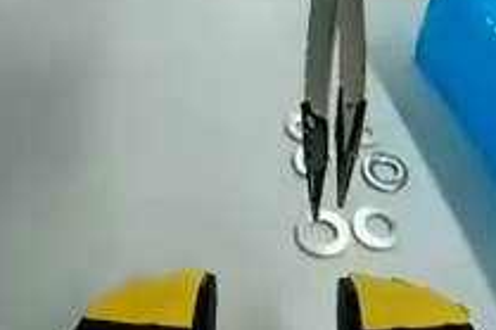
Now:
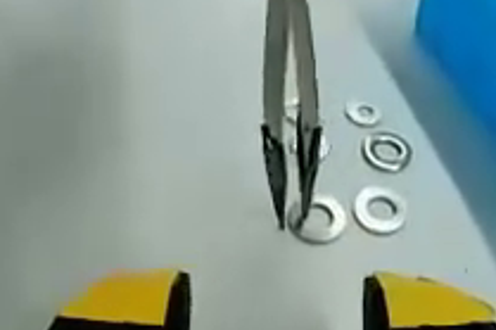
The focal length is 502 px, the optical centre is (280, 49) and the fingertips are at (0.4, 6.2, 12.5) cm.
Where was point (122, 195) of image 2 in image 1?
[126, 202]
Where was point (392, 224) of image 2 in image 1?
[388, 241]
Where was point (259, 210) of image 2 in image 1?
[266, 217]
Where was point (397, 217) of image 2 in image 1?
[393, 234]
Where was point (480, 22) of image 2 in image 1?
[480, 51]
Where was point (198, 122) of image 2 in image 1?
[204, 131]
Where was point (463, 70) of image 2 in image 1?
[461, 96]
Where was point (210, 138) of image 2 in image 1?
[214, 145]
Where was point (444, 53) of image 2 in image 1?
[443, 80]
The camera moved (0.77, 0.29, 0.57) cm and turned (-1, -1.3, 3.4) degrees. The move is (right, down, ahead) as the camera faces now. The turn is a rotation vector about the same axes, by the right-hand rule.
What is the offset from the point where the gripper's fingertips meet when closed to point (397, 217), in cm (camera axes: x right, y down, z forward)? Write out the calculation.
Match in image 1: (393, 234)
Lens distortion: large, but it mostly cancels out here
With the camera's turn undone = (393, 234) rotated by (1, 1.3, -3.4) degrees = (415, 218)
Shift in x = 415 - 397 = 18 px
Pixels from centre = 415 - 280 = 135 px
Depth = (focal length · move right - pixels from centre · move ahead) / shift = (502 · 0.77 - 135 · 0.57) / 18 = (386.54 - 76.95) / 18 = 309.59 / 18 = 17.2 cm
Right of the camera ≈ 4.2 cm
Down from the camera ≈ 6.1 cm
From the fingertips = (right, down, depth) - fingertips = (4.2, 6.1, 17.2) - (0.4, 6.2, 12.5) = (3.8, -0.1, 4.7) cm
Between the fingers? no
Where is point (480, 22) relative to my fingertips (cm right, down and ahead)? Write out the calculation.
Match in image 1: (480, 51)
Lens distortion: large, but it mostly cancels out here
With the camera's turn undone = (480, 51) rotated by (1, 1.3, -3.4) degrees = (493, 30)
Shift in x = 493 - 480 = 13 px
Pixels from centre = 493 - 280 = 213 px
Depth = (focal length · move right - pixels from centre · move ahead) / shift = (502 · 0.77 - 213 · 0.57) / 13 = (386.54 - 121.41) / 13 = 265.13 / 13 = 20.4 cm
Right of the camera ≈ 8.6 cm
Down from the camera ≈ -1.2 cm
From the fingertips = (right, down, depth) - fingertips = (8.6, -1.2, 20.4) - (0.4, 6.2, 12.5) = (8.2, -7.4, 7.9) cm
Between the fingers? no
